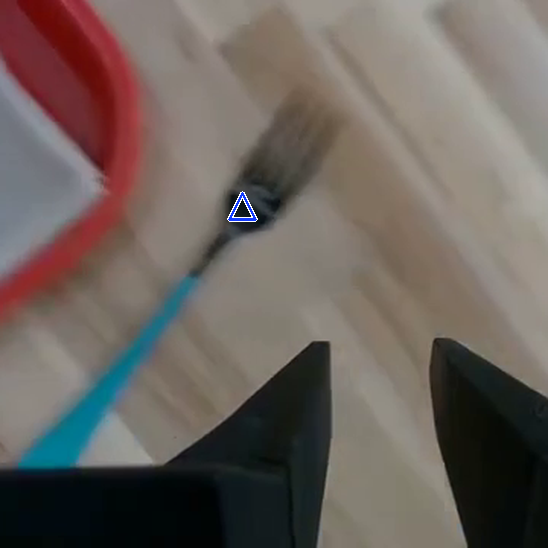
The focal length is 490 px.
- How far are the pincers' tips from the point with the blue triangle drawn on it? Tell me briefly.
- Looks like 5.2 inches.
